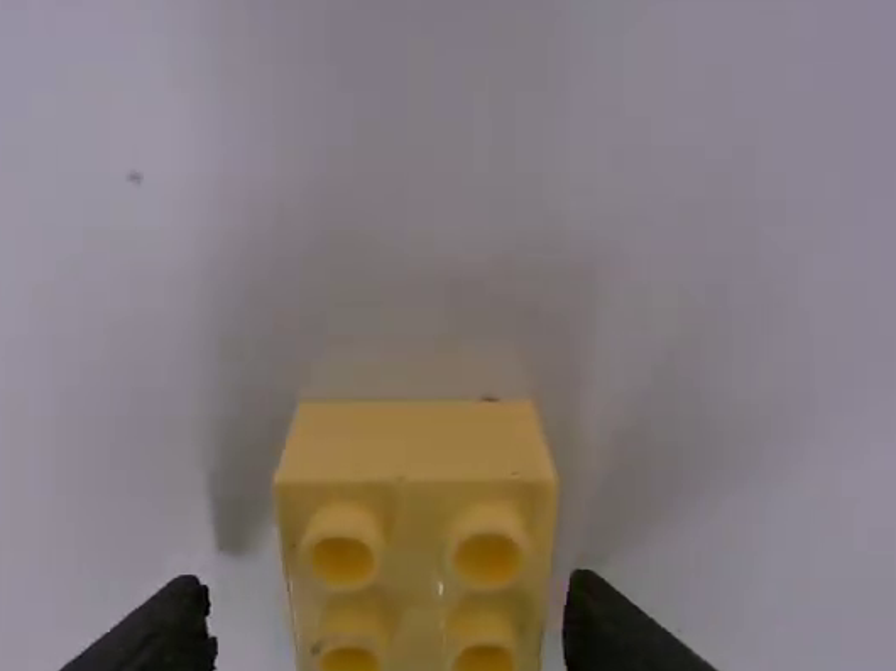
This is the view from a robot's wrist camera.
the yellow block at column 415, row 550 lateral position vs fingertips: Right: 0.003 metres
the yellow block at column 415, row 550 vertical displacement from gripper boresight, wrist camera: Up: 0.021 metres
